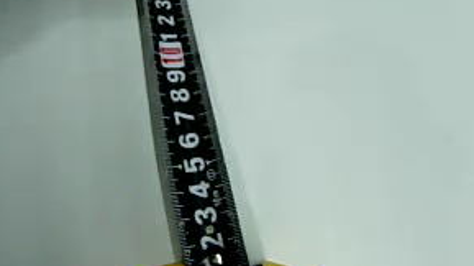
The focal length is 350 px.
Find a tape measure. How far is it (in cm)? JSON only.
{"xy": [195, 183], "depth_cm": 11.9}
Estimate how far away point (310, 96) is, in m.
0.149
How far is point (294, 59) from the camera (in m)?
0.156
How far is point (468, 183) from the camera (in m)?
0.131
